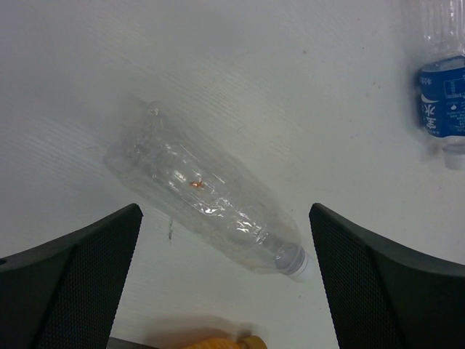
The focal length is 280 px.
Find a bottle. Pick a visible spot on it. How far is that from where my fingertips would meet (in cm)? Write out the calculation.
Where the fingertips would meet: pixel (221, 223), depth ~ 14.8 cm
Bottle: pixel (165, 159), depth ~ 24.2 cm
Ahead = object depth - fingertip depth = 24.2 - 14.8 = 9.4 cm
Right of the fingertips ~ -5.3 cm
Down from the fingertips ~ -3.9 cm
Straight-line distance = sqrt(ahead**2 + right**2 + down**2) = sqrt(9.4**2 + (-5.3)**2 + (-3.9)**2) = 11.5 cm
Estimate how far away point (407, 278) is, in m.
0.063
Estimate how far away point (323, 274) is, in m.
0.128
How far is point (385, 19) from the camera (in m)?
0.274
